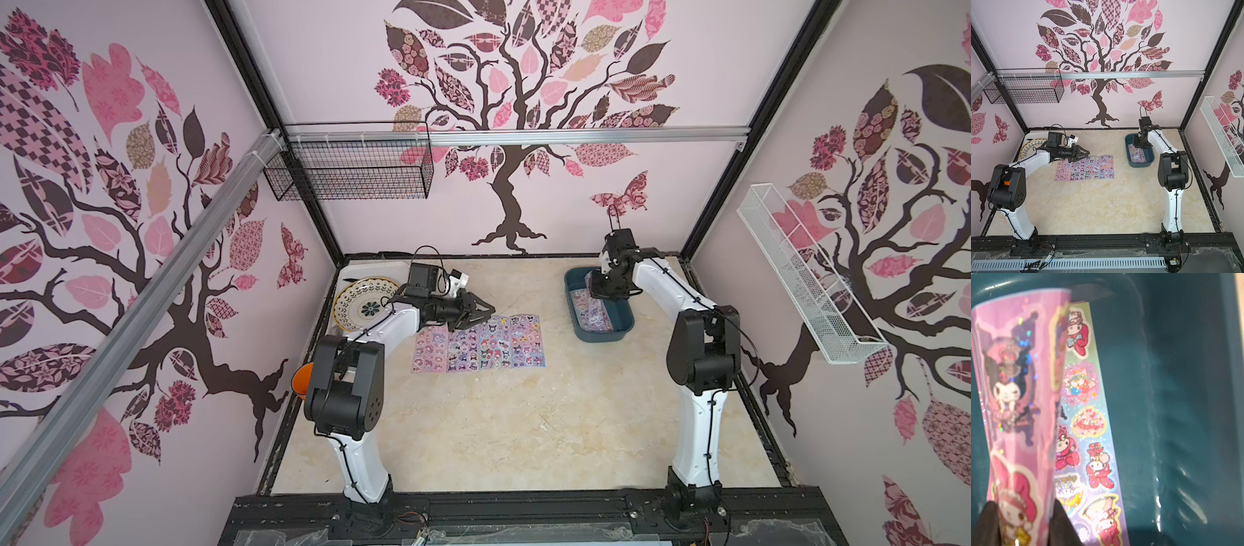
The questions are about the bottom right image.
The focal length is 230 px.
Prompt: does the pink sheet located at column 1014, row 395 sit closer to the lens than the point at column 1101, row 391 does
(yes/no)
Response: yes

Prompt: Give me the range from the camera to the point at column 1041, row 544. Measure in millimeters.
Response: The point at column 1041, row 544 sits about 73 mm away.

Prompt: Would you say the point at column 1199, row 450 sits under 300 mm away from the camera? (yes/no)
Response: yes

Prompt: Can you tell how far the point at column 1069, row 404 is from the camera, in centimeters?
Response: The camera is 16.6 cm from the point at column 1069, row 404.

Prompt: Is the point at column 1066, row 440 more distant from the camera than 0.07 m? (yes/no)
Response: yes

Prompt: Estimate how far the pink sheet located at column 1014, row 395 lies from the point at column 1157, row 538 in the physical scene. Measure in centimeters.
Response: My estimate is 16.9 cm.

